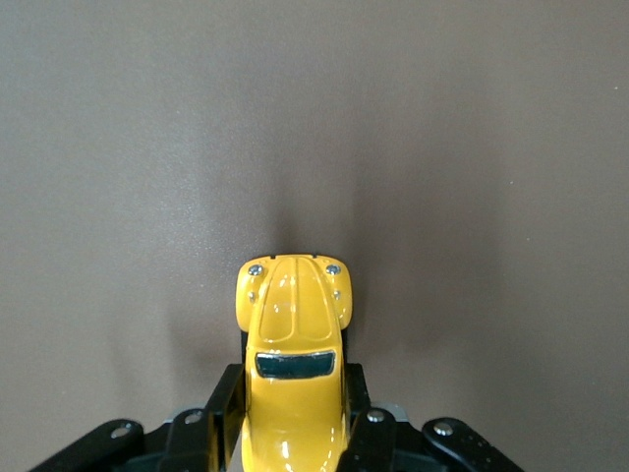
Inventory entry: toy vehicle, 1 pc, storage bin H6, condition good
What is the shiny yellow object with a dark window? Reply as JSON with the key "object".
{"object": "toy car"}
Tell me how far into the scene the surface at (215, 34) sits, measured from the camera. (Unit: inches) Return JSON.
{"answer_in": 6}
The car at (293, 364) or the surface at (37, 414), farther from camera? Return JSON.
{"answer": "surface at (37, 414)"}
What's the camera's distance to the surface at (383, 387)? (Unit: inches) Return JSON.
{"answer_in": 7}
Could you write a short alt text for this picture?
A yellow toy car held between the black jaws of a gripper against a plain grey-brown surface.
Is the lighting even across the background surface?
No, there is a pale sheen on the left and soft, darker shadows around the middle and right.
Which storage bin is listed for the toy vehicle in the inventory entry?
The toy vehicle is listed in storage bin H6.
